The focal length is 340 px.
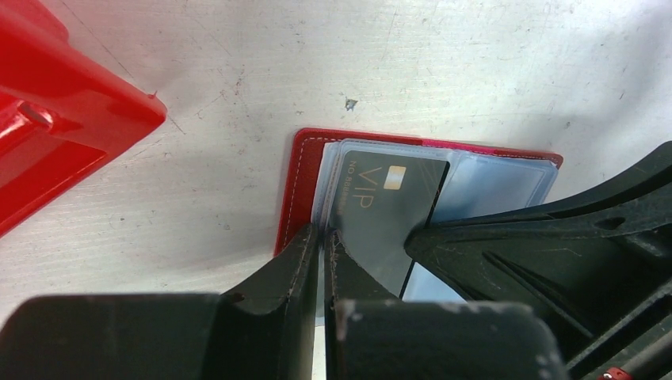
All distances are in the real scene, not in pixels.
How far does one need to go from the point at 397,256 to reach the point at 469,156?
0.06 m

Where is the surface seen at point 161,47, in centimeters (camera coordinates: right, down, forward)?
(-5.1, -4.3, 10.0)

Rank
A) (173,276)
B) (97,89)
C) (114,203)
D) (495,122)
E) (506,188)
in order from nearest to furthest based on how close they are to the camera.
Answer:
(97,89) → (114,203) → (173,276) → (495,122) → (506,188)

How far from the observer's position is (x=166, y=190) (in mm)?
122

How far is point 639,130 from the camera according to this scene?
0.21 m

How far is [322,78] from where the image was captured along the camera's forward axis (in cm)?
12.3

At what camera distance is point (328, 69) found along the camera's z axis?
12.2cm

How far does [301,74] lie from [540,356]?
11.0cm

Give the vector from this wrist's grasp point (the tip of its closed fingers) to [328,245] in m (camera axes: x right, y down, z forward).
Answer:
(0.003, 0.001, -0.027)

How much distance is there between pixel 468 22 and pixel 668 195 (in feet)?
0.32

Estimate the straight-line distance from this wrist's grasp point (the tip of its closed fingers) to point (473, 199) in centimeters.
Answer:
8.7

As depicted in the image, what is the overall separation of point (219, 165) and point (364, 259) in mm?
85

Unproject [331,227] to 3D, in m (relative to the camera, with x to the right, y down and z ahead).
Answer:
(-0.001, 0.015, 0.154)

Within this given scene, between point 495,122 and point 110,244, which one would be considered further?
point 495,122

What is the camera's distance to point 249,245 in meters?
0.15

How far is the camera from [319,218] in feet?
0.50

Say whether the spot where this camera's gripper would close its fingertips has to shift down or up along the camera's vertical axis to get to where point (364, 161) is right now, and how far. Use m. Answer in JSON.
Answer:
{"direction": "up", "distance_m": 0.031}

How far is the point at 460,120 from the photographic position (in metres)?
0.16

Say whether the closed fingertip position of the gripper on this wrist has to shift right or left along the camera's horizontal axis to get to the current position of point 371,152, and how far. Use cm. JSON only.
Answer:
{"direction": "right", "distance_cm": 2.1}

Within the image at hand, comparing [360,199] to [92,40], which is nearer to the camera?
[92,40]

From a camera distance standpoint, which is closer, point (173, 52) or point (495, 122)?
point (173, 52)

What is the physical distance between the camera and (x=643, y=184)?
0.14 meters

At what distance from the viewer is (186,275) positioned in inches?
5.66

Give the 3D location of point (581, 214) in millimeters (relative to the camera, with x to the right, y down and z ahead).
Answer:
(108, 9, 148)

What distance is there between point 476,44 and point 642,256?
0.10 m

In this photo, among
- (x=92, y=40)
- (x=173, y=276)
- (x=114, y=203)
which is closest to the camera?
(x=92, y=40)
